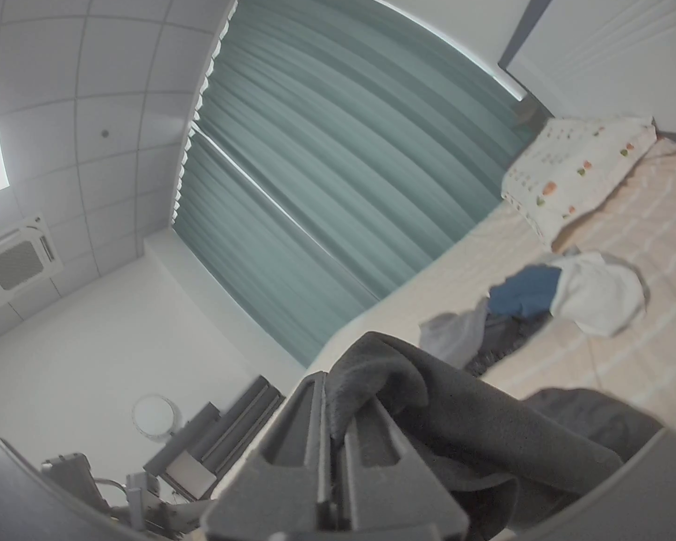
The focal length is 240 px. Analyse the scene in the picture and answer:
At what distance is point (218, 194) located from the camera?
7.508ft

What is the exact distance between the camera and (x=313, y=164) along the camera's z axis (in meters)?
1.707

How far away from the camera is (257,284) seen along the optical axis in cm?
268.5

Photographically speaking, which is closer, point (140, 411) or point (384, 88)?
point (384, 88)

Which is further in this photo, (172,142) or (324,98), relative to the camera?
(172,142)

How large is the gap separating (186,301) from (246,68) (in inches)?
108.12

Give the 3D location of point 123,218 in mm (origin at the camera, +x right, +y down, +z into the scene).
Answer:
(-2496, -555, 2152)

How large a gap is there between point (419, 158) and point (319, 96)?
826mm

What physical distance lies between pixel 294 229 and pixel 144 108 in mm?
1773

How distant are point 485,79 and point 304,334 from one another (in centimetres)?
278.4

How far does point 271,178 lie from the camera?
192.2cm

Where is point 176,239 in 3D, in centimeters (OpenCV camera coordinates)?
(-229.8, -40.7, 299.4)

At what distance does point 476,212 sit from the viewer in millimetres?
1402

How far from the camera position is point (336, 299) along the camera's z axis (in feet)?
7.374

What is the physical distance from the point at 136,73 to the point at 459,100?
2347mm

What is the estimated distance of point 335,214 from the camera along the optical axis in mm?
1833

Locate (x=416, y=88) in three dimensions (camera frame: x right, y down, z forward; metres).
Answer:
(0.491, -1.080, 1.186)

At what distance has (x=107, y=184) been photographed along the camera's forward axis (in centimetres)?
166.4

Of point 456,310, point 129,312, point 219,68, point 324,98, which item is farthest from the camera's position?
point 129,312

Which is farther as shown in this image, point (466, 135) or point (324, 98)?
point (324, 98)

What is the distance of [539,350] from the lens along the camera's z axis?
0.366 m

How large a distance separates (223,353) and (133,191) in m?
2.248

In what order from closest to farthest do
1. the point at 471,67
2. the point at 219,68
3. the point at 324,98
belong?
the point at 471,67 < the point at 324,98 < the point at 219,68
